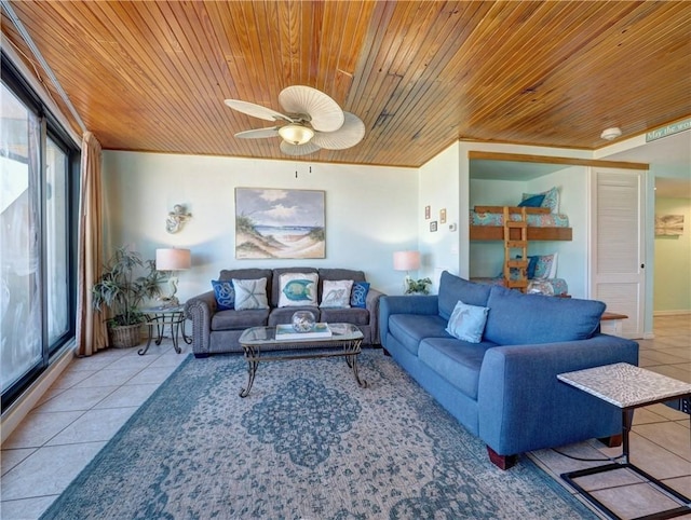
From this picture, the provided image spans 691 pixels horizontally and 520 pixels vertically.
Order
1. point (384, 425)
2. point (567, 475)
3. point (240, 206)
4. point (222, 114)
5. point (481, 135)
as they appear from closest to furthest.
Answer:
point (567, 475)
point (384, 425)
point (222, 114)
point (481, 135)
point (240, 206)

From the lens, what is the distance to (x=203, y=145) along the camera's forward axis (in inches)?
139

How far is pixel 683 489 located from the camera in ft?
4.46

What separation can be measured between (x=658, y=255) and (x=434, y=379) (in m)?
6.30

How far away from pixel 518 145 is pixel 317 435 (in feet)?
12.7

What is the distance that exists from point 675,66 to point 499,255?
2688 millimetres

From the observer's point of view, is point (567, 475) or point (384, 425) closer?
point (567, 475)

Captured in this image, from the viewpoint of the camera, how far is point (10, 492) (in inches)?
51.9

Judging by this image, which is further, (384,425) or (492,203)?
(492,203)

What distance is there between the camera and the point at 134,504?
126 centimetres

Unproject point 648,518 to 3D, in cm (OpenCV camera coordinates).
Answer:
(127, 108, 117)

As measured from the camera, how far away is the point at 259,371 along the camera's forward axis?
8.82 ft

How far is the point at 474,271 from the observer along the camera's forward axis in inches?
172

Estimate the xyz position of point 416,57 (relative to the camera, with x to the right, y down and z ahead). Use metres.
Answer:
(0.49, -1.40, 1.92)

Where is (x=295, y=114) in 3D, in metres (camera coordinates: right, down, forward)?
(-0.34, -0.99, 1.91)

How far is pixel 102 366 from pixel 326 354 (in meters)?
2.33

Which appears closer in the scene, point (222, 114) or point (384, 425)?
point (384, 425)

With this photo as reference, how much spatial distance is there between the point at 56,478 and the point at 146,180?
343 centimetres

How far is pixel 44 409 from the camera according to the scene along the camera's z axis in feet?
6.61

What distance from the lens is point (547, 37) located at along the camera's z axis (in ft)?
5.74

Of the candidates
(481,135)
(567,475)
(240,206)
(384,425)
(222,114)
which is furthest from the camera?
(240,206)

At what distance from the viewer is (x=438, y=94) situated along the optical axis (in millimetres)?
2396

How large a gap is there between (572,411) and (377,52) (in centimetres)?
245
